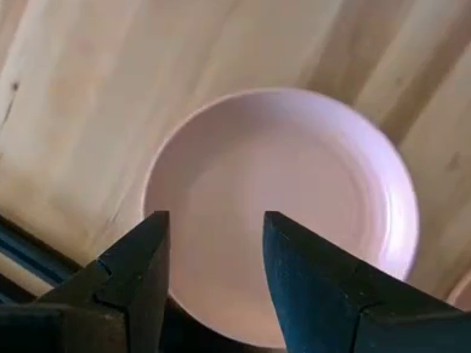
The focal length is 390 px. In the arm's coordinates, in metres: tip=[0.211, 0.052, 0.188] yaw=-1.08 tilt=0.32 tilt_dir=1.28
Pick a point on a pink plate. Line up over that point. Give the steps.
Pink plate: pixel (276, 151)
Spot straight below the gripper: (260, 154)
Offset right in the picture ≈ 0.012 m
Offset up in the picture ≈ 0.003 m
Picture right, in the arm's axes = (cos(yaw), sin(yaw)) = (cos(-1.08), sin(-1.08)) = (0.471, -0.882)
Picture up, in the arm's axes = (-sin(yaw), cos(yaw)) = (0.882, 0.471)
Move = offset right × picture right + offset up × picture up = 0.012 × (0.471, -0.882) + 0.003 × (0.882, 0.471) = (0.008, -0.009) m
Target = tip + move = (0.211, 0.052) + (0.008, -0.009) = (0.219, 0.043) m
Distance to move = √(0.008² + (-0.009)²) = 0.012 m
Already lined up (within 0.02 m)? 0.012 < 0.02, so yes
